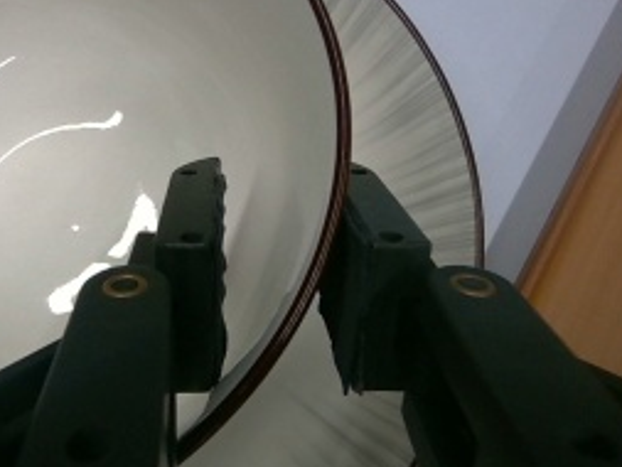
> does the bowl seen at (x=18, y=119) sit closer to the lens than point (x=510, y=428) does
no
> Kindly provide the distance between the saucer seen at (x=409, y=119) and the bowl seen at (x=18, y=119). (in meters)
0.105 m
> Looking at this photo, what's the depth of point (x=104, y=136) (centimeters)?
14.2 cm
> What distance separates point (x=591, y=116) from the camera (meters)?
0.162 m
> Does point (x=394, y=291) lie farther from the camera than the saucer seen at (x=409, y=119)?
no
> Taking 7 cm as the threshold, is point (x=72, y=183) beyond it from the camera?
yes
